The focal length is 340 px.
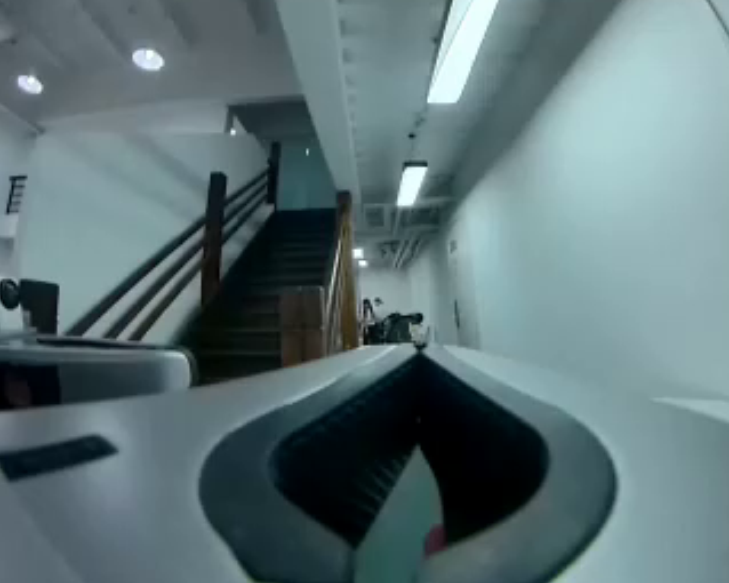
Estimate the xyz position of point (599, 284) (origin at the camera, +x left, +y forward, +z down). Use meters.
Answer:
(-1.061, 1.391, 0.027)

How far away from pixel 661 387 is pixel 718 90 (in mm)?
1063

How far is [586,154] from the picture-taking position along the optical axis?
129.1 centimetres

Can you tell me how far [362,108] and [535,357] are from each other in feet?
7.225

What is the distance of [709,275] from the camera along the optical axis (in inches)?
30.25

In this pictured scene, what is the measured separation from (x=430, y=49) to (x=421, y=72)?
0.773 ft

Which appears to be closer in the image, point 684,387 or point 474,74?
point 684,387

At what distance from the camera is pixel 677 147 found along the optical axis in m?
0.767

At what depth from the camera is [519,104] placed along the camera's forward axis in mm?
1858

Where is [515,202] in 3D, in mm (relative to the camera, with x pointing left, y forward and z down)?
(-1060, 2231, -591)

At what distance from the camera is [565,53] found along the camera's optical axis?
1.227 meters

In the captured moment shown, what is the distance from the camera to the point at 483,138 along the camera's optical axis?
265.9 centimetres

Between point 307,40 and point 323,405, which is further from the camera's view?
point 307,40

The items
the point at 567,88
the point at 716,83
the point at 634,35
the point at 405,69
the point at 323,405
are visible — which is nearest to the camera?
the point at 323,405

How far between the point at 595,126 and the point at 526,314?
57.13 inches

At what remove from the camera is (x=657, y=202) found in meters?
0.929

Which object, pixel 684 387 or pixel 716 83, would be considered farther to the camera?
pixel 684 387

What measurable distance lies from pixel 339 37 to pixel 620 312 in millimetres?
1854

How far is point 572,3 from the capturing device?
1.041 metres

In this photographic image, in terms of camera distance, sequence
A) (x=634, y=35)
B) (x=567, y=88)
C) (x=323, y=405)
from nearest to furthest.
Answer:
(x=323, y=405) < (x=634, y=35) < (x=567, y=88)

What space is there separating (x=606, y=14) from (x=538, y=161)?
966 mm

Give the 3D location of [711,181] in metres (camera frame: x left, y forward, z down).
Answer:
(-1.011, 0.676, -0.243)

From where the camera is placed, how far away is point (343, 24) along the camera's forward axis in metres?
1.473
